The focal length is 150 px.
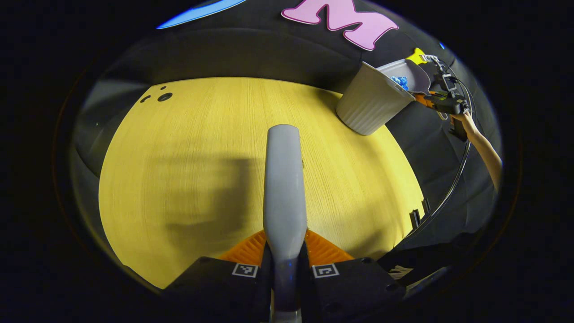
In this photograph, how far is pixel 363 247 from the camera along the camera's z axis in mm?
238

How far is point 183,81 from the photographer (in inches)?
13.06

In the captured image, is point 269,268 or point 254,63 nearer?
point 269,268

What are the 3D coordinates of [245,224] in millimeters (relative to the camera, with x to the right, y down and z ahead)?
(-67, 112, 211)

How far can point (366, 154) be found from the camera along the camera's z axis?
1.279 ft

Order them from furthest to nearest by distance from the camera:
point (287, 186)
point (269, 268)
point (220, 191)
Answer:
point (220, 191) > point (287, 186) > point (269, 268)

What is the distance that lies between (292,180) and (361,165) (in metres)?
0.31

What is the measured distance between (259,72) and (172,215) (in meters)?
0.52

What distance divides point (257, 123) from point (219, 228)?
266 mm

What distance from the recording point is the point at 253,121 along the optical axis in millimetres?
324

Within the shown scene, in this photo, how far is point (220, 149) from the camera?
0.27 metres

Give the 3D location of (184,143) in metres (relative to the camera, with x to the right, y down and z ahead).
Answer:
(-0.216, -0.048, 0.244)

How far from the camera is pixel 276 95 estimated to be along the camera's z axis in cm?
40.6

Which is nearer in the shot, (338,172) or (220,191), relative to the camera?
(220,191)

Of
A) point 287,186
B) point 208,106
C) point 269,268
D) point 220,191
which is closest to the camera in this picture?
point 269,268

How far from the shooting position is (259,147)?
0.29m

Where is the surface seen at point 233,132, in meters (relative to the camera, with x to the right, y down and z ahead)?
(-0.117, -0.078, 0.292)

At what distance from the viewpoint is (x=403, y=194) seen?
0.36m

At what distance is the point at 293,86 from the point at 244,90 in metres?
0.19

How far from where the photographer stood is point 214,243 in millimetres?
177

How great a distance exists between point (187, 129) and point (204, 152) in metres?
0.09

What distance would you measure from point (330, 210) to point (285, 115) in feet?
0.95

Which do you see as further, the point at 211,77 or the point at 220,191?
the point at 211,77
